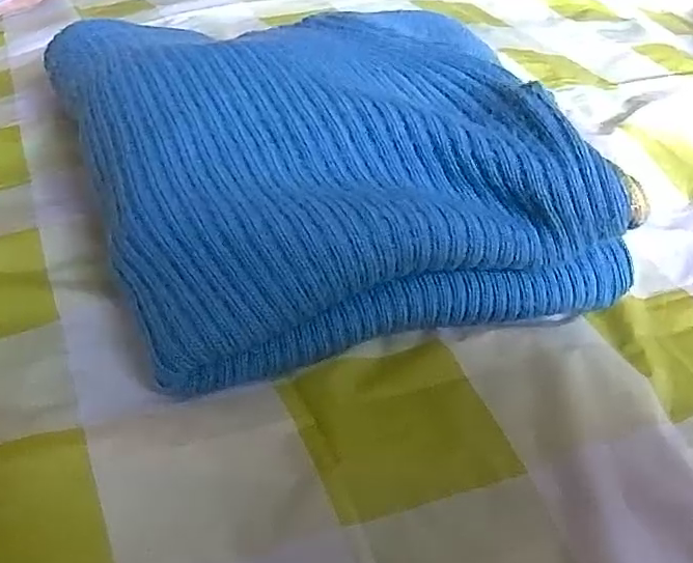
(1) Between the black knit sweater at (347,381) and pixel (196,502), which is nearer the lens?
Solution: Can't see any black knit sweater
(2) Give the pixel coordinates of a blue ribbed knit sweater.
Solution: (336,179)
(3) what's the real distance pixel (196,241) to pixel (292,269)
Use cm.
Solution: 3.0
